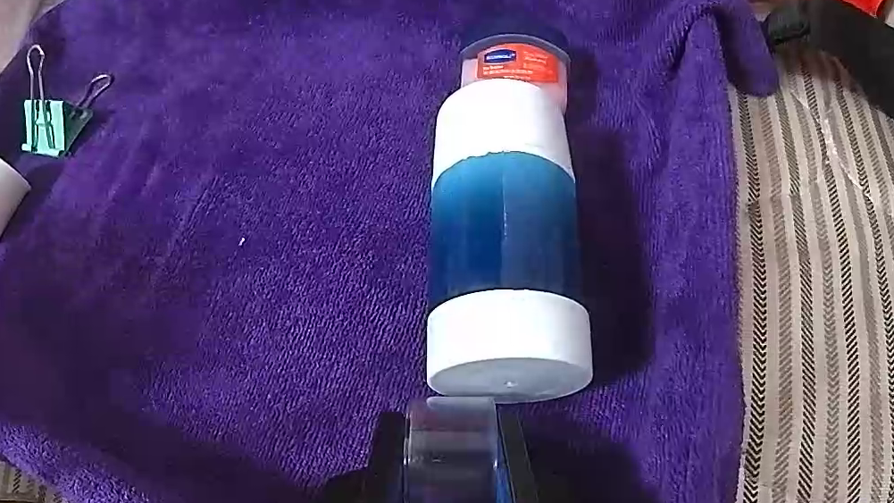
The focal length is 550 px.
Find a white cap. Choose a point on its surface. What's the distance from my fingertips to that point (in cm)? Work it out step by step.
Where the fingertips would meet: at (454, 441), depth ~ 12.9 cm
White cap: at (505, 342), depth ~ 10.2 cm
Forward = object depth - fingertip depth = 10.2 - 12.9 = -2.7 cm
Right of the fingertips ~ 0.9 cm
Down from the fingertips ~ -2.7 cm
Distance = sqrt(forward**2 + right**2 + down**2) = sqrt((-2.7)**2 + 0.9**2 + (-2.7)**2) = 3.9 cm
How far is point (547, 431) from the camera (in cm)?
12.7
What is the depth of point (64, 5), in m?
0.223
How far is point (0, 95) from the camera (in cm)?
20.4
